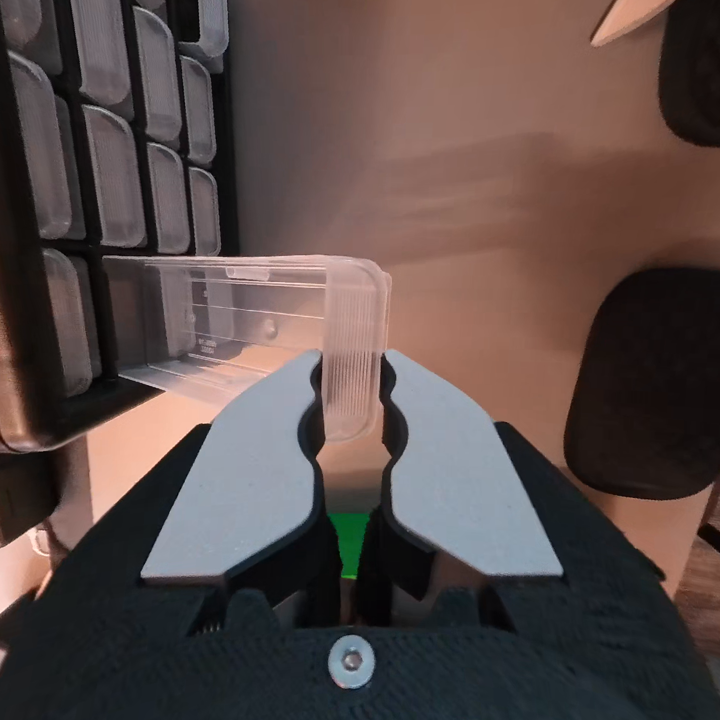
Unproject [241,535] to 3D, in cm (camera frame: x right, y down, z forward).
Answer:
(-2.0, 3.0, 6.7)

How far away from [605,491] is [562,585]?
13.27 inches

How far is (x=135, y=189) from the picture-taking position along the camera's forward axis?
18.9cm

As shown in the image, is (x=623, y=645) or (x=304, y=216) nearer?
(x=623, y=645)

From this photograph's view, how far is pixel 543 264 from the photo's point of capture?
31.9 cm

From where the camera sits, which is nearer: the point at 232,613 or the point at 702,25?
the point at 232,613

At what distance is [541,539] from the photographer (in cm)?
6.7

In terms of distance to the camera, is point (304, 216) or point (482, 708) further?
point (304, 216)

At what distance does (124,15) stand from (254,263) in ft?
0.499

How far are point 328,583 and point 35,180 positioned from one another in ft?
1.021

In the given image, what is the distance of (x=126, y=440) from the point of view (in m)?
0.369

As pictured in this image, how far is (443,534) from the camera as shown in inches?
2.64

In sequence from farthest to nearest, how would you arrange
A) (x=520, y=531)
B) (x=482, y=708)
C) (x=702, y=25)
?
(x=702, y=25) → (x=520, y=531) → (x=482, y=708)

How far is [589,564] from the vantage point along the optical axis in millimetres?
63

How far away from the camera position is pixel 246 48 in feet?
0.999

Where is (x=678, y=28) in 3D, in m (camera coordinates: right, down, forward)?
(0.206, -0.213, 0.278)

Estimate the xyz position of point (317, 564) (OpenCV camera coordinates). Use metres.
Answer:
(-0.008, 0.039, 0.074)

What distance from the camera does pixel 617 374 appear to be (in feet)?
1.031

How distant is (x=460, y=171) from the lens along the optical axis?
31.1cm

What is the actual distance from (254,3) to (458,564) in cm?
37.9

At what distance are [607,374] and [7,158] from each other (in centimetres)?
36.4

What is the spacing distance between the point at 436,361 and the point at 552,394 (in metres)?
0.101

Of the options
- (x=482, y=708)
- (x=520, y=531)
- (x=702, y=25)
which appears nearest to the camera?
(x=482, y=708)
